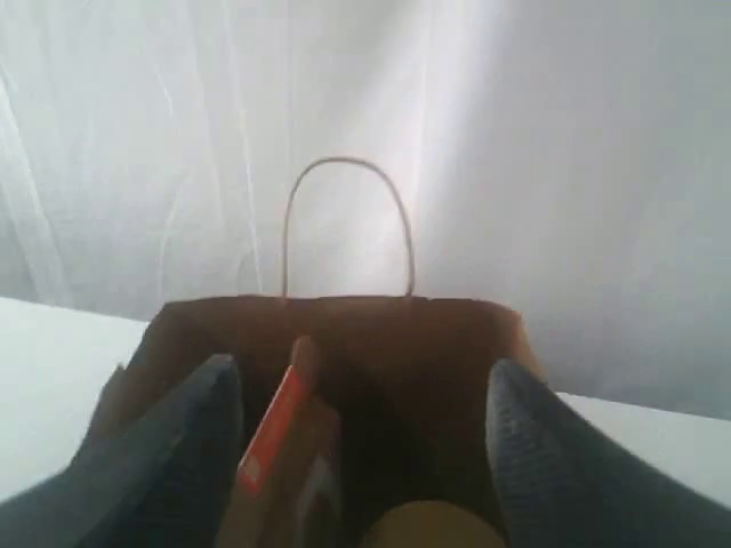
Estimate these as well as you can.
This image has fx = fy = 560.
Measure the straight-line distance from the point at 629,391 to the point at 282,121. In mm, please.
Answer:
Roughly 529 mm.
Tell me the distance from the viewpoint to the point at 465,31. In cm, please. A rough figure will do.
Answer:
It's 53 cm away.
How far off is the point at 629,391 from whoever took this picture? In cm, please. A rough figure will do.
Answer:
That's 70 cm.
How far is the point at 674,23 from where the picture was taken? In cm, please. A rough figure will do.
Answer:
Approximately 48 cm.
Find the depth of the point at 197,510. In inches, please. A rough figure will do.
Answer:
It's roughly 4 in from the lens.
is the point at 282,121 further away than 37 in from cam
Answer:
no
